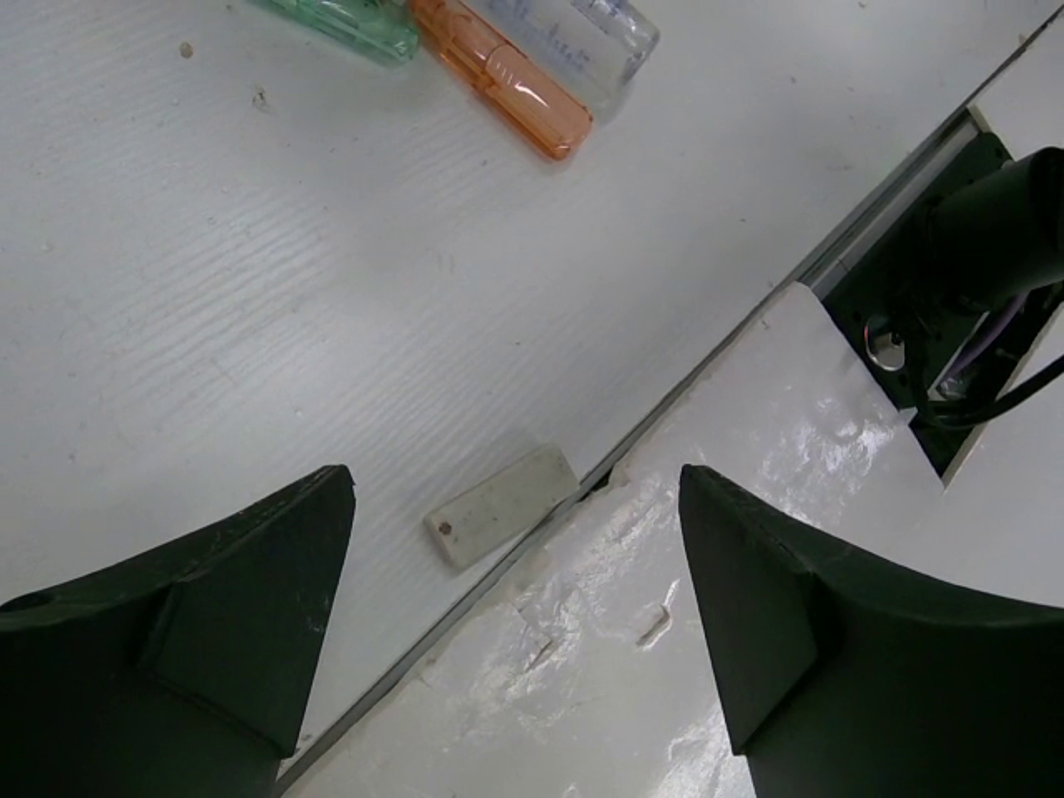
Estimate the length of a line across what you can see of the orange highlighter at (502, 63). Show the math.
Actual span ~ 2.3 cm
Edge pixels: (479, 91), (516, 48)
Span in the image = sqrt((516 - 479)**2 + (91 - 48)**2) = 57 px
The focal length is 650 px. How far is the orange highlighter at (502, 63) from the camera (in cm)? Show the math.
Depth = focal length * actual span / span in the image = 650 * 2.3 / 57 = 26.2 cm
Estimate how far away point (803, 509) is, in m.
0.289
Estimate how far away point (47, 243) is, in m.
0.196
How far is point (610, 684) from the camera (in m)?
0.239
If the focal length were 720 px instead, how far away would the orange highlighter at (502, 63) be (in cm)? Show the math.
Depth = focal length * actual span / span in the image = 720 * 2.3 / 57 = 29.1 cm
